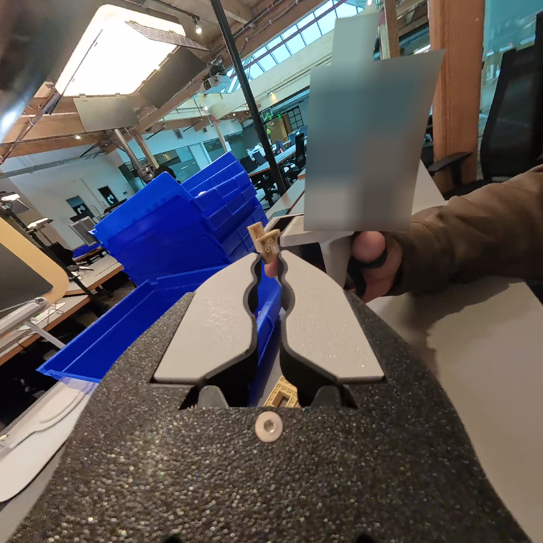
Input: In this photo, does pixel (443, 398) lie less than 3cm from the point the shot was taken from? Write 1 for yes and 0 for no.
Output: 0
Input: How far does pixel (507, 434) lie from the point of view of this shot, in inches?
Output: Roughly 6.7in
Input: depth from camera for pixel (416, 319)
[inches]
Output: Roughly 11.0in
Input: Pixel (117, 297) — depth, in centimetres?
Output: Roughly 278.4cm
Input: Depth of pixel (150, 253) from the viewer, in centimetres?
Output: Roughly 46.0cm
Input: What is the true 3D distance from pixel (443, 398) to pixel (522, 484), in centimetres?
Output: Roughly 18.5cm
